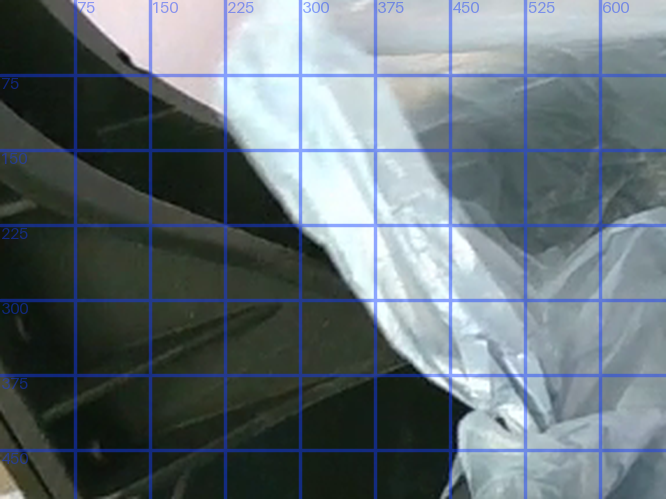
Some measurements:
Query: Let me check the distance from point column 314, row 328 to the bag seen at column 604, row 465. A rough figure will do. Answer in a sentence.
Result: I get 12 cm.
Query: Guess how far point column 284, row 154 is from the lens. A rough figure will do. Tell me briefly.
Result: Estimated at 12 cm.
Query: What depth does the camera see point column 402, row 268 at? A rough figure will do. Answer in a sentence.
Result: It's about 11 cm away.
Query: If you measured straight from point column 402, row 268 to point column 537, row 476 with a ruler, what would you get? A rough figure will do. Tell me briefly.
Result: Looks like 3 cm.
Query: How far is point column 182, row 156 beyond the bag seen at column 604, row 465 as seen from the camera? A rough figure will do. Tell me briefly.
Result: 13 cm farther.
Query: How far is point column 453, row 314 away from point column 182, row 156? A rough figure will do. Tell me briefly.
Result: Around 13 cm, point to point.
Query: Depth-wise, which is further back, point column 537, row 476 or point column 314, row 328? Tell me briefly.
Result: Probably point column 314, row 328.
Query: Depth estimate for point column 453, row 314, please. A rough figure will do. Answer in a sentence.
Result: Point column 453, row 314 sits about 11 cm away.
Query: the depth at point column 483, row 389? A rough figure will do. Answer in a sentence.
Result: It's 10 cm away.
